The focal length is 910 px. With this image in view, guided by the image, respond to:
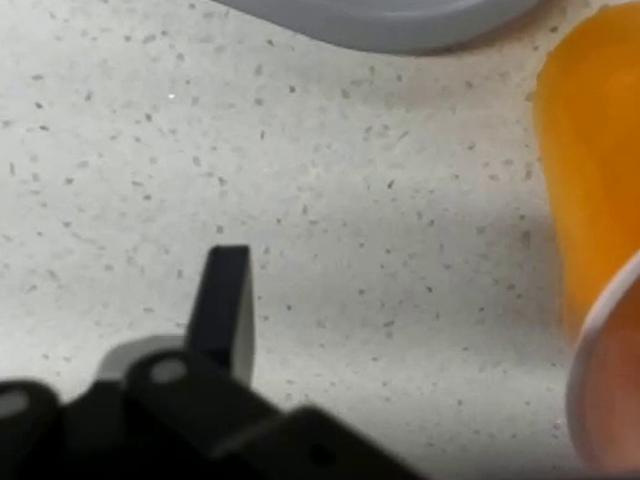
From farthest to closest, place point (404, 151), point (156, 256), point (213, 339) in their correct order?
point (156, 256) → point (404, 151) → point (213, 339)

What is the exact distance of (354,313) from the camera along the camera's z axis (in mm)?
305

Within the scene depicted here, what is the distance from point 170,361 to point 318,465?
0.100 feet

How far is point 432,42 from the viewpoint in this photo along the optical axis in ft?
0.769

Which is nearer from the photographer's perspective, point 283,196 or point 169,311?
point 283,196

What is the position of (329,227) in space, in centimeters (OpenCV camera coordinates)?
(0.3, -0.4, 28.7)

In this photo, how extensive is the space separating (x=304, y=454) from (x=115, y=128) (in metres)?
0.193

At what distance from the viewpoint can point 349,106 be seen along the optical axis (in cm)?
26.3

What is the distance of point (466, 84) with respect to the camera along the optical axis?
0.259 m

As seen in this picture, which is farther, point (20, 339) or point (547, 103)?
point (20, 339)

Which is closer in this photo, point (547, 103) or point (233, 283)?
point (233, 283)

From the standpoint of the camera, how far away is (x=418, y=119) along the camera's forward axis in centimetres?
26.5

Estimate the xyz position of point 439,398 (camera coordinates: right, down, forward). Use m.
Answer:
(0.043, 0.056, 0.326)

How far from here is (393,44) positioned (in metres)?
0.235

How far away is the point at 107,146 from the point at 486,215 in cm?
11.9

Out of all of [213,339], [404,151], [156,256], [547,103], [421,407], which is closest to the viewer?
[213,339]

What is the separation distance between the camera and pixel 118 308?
0.305 meters

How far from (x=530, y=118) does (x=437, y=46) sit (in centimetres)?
4.5

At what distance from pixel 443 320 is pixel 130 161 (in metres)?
0.116

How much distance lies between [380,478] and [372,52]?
16.7cm

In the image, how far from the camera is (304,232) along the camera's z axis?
288mm

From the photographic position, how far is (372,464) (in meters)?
0.090

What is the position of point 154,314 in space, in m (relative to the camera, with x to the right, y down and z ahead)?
(-0.055, 0.025, 0.306)
